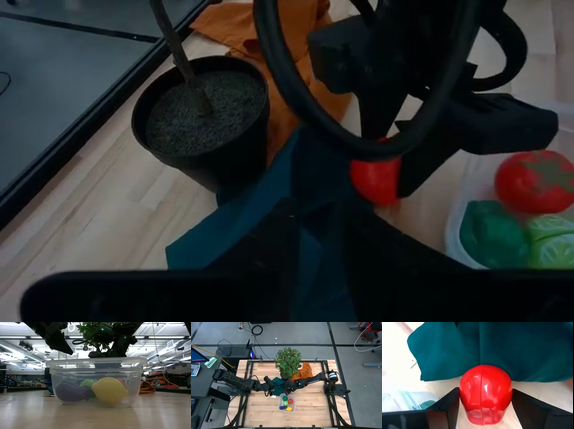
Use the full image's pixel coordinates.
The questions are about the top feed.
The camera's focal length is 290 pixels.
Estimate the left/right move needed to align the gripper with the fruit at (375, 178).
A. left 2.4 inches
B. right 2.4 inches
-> B
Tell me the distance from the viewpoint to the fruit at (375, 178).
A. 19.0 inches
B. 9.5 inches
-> B
